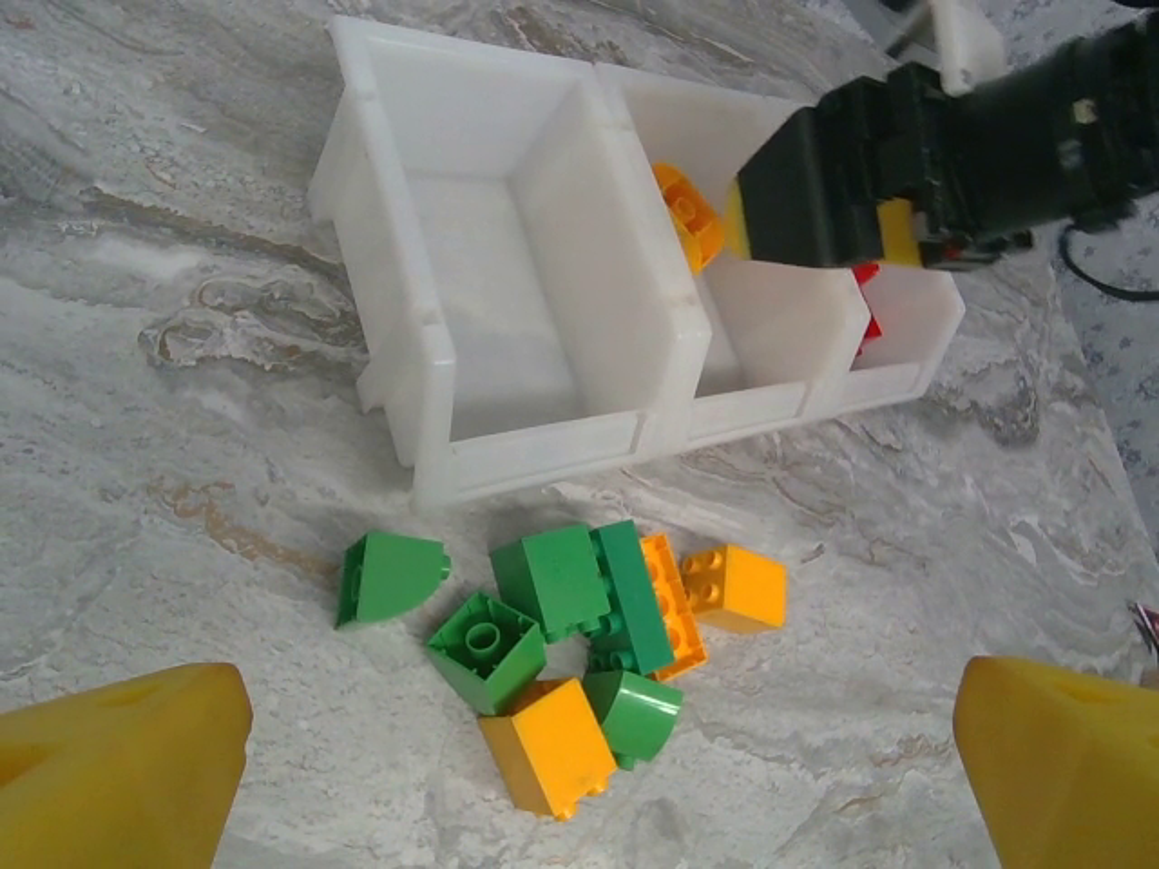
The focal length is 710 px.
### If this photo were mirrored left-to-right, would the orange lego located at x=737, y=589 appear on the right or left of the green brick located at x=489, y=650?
left

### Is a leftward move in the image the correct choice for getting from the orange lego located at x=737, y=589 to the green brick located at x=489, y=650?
yes

